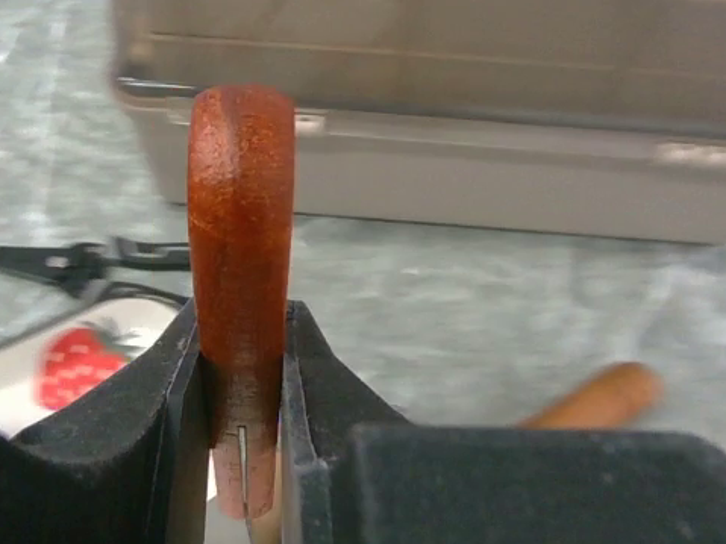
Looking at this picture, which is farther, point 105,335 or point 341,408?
point 105,335

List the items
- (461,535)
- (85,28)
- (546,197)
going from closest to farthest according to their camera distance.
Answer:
(461,535) < (546,197) < (85,28)

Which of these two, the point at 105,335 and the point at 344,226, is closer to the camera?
the point at 105,335

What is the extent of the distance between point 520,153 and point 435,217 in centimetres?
8.8

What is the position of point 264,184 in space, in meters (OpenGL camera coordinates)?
(-0.013, 0.011, -0.082)

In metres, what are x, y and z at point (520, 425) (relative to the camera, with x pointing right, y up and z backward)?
(0.084, -0.082, -0.377)

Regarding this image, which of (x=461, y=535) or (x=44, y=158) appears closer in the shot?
(x=461, y=535)

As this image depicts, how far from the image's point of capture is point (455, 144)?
36.3 cm

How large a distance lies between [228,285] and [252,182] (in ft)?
0.056

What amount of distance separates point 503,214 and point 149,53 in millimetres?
246

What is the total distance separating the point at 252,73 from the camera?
342 millimetres

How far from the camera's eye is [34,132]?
0.463 m

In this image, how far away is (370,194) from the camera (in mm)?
421

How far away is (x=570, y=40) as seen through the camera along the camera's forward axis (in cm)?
33.1

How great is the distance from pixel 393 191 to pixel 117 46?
18.6cm

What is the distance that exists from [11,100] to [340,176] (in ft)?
0.928

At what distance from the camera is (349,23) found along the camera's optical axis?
32.0 centimetres

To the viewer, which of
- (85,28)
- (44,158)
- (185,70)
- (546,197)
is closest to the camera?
(185,70)

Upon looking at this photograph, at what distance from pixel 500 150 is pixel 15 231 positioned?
314 millimetres

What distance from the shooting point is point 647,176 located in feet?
1.300

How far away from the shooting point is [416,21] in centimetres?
32.0

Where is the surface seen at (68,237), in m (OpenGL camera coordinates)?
(-0.197, 0.023, -0.419)

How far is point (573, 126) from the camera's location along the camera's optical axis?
369 millimetres
